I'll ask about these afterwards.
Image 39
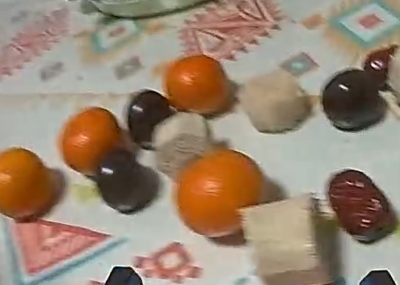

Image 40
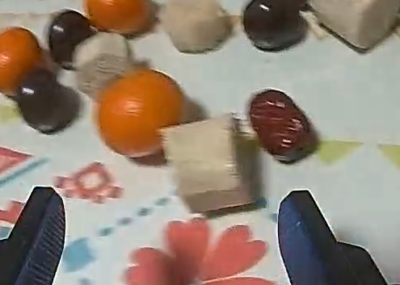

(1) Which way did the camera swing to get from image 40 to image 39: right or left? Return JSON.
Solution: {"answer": "left"}
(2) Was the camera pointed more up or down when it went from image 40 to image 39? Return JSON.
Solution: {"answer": "up"}
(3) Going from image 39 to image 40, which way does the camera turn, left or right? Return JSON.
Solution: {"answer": "right"}
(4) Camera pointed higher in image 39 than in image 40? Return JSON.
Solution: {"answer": "yes"}
